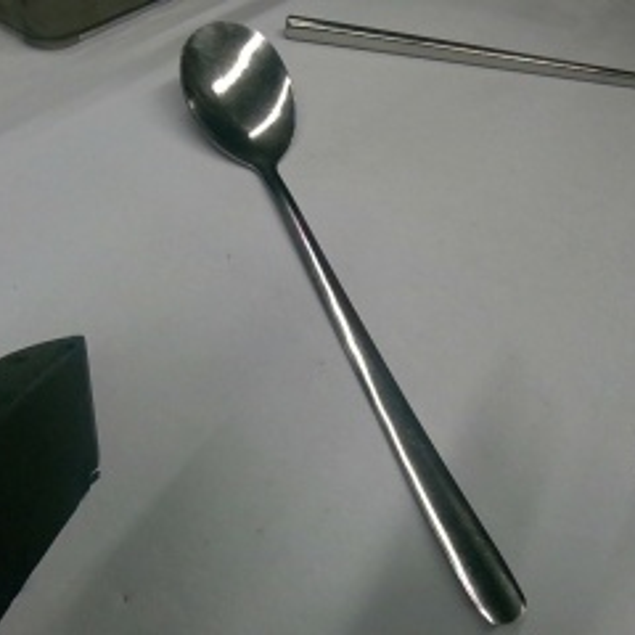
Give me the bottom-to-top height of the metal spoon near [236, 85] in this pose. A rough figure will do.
2 cm
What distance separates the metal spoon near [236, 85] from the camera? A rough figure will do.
18 cm
